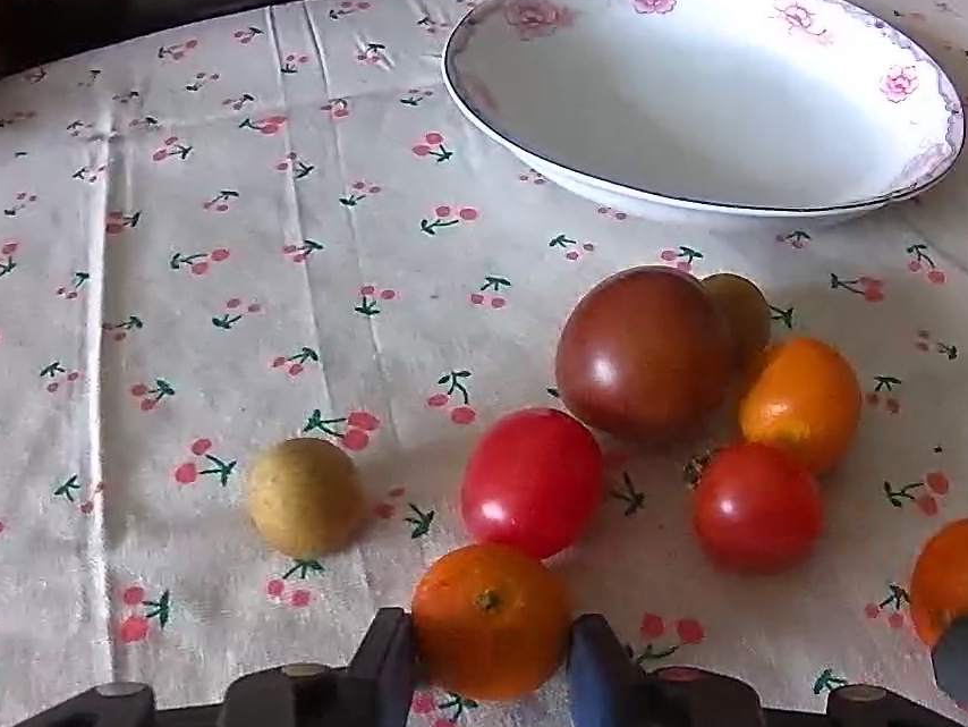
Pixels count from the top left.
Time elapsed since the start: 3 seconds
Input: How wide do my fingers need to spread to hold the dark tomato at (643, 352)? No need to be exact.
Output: About 4 cm
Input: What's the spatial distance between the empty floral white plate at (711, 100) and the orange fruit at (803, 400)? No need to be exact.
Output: About 17 cm
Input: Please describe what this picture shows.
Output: A gripper is positioned around a small orange fruit, with several other red, orange, yellowish and brownish round items and a floral-rimmed white dish nearby.
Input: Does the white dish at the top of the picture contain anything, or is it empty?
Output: The white dish is empty.
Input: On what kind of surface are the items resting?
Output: They are resting on a pale cloth printed with small pink cherries and green leaves.
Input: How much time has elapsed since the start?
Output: 3 seconds
